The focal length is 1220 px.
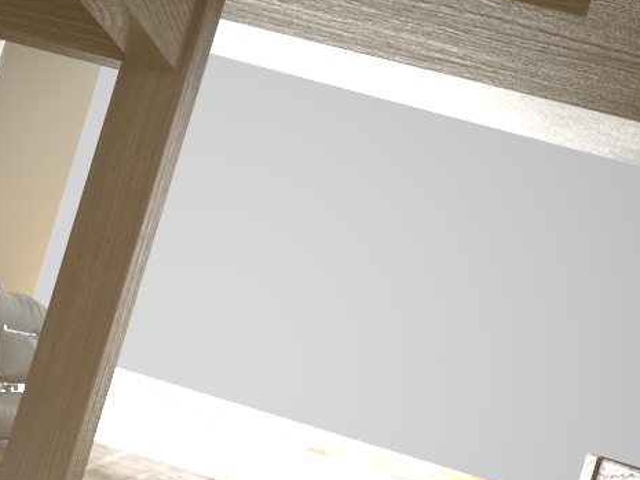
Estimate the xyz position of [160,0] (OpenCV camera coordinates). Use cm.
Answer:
(-11, -17, 85)

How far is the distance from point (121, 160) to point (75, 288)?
4.2 inches

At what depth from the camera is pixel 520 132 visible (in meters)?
8.97

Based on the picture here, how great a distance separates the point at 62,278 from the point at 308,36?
33 centimetres

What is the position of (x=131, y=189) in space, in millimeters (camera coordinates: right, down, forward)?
(-147, -40, 943)

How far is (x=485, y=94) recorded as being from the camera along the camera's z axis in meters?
8.18

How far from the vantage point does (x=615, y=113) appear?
108 cm

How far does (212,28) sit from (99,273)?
220mm

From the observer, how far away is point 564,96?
1.07 metres

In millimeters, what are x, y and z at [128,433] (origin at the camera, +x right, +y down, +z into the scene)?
(-702, 712, 4408)

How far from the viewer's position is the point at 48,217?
9.06 metres

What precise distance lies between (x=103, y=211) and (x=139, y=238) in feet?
0.12

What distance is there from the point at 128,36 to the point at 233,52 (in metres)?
8.21

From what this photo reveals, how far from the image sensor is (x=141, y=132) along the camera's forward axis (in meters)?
0.95

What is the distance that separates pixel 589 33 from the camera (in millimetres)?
892

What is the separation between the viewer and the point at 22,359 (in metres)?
3.00

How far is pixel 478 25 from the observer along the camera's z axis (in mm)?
941
